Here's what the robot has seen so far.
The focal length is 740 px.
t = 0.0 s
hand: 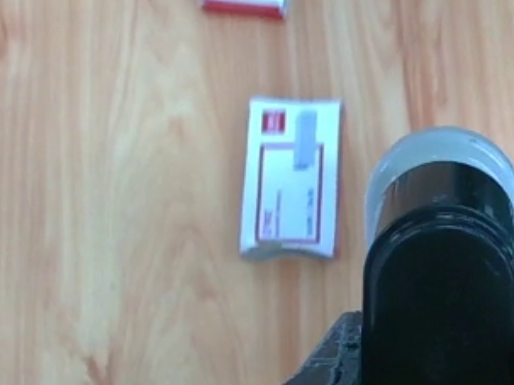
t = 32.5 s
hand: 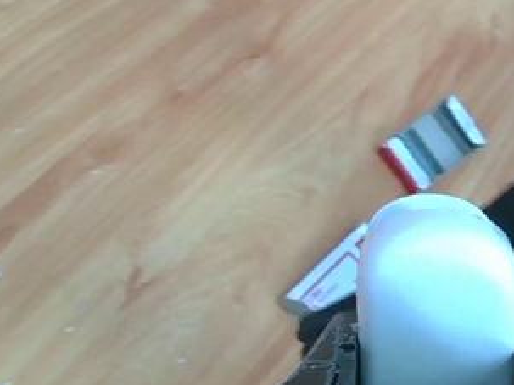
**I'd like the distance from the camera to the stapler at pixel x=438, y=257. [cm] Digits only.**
11.5

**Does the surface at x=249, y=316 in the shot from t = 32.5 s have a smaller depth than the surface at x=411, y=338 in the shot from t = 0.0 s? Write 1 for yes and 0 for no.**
0

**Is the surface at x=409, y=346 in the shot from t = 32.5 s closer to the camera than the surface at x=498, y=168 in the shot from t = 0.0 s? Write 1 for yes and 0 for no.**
1

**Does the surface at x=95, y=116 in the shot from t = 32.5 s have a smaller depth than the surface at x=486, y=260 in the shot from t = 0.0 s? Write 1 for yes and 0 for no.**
0

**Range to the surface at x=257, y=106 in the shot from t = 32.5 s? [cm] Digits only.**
45.1

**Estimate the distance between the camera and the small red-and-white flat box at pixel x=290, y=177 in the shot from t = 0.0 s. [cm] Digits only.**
31.4

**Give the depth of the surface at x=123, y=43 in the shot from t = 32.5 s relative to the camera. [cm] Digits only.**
44.1

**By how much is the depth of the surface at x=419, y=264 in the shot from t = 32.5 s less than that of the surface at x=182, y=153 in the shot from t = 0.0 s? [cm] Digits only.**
22.5

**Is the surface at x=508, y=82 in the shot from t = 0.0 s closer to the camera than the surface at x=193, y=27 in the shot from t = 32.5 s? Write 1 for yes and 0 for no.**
1

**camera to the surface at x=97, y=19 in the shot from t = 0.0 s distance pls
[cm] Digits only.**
36.9

